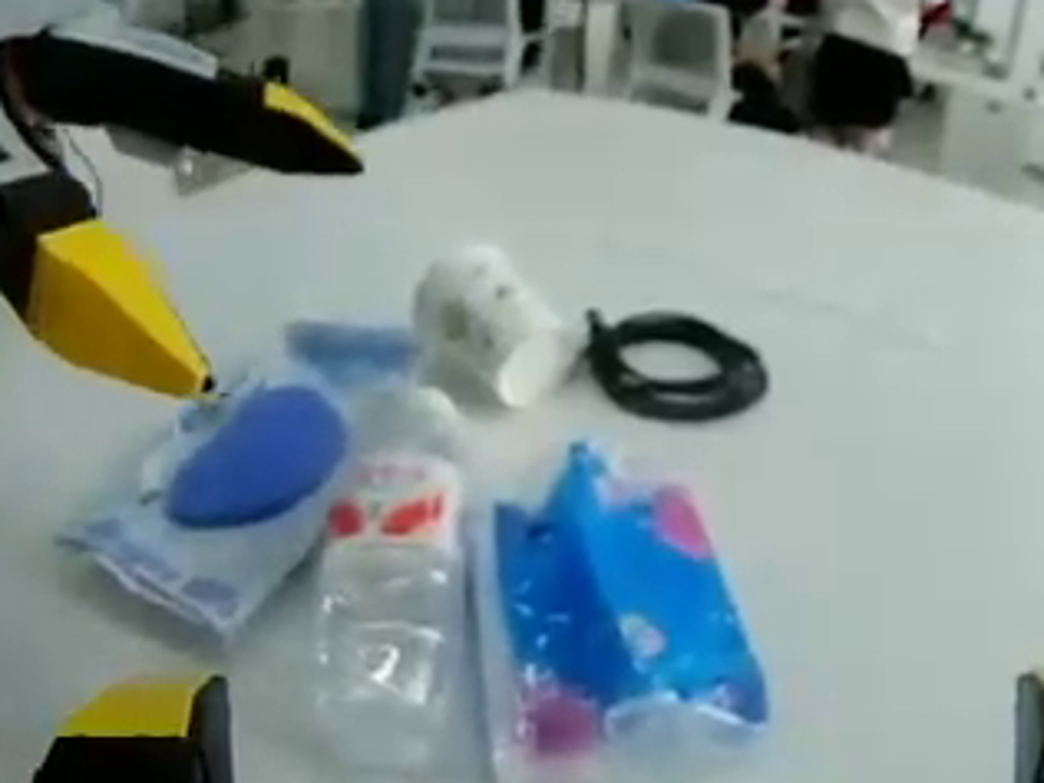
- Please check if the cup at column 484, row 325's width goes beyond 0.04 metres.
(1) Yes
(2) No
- (1)
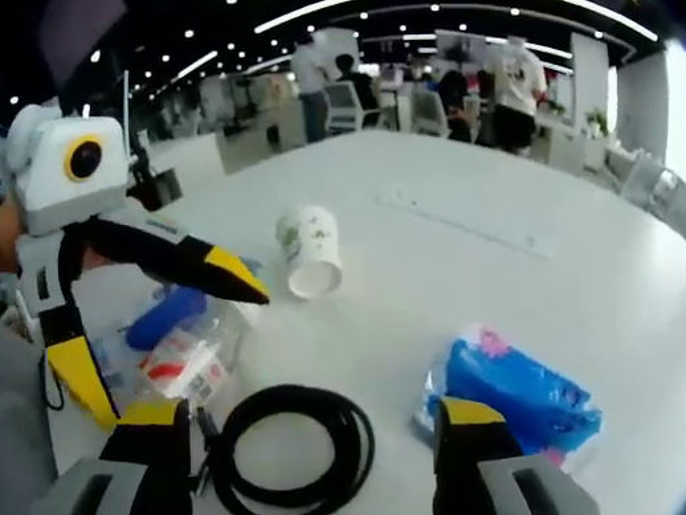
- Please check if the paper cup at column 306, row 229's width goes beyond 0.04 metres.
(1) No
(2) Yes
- (2)
